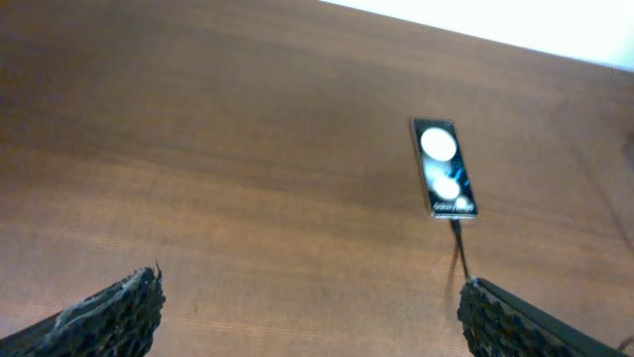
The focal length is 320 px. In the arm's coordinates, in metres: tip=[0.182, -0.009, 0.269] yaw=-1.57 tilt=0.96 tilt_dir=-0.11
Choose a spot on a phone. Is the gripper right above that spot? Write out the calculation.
Phone: pixel (446, 179)
Where the gripper would land: (274, 335)
Offset right in the picture ≈ 0.233 m
Offset up in the picture ≈ 0.207 m
Picture right, in the arm's axes = (cos(yaw), sin(yaw)) = (cos(-1.57), sin(-1.57)) = (0.001, -1.000)
Picture up, in the arm's axes = (-sin(yaw), cos(yaw)) = (1.000, 0.001)
Move = offset right × picture right + offset up × picture up = 0.233 × (0.001, -1.000) + 0.207 × (1.000, 0.001) = (0.207, -0.233) m
Goal = tip + move = (0.182, -0.009) + (0.207, -0.233) = (0.389, -0.242) m
Distance to move = √(0.207² + (-0.233)²) = 0.312 m
Lined up (within 0.02 m)? 0.312 ≥ 0.02, so no
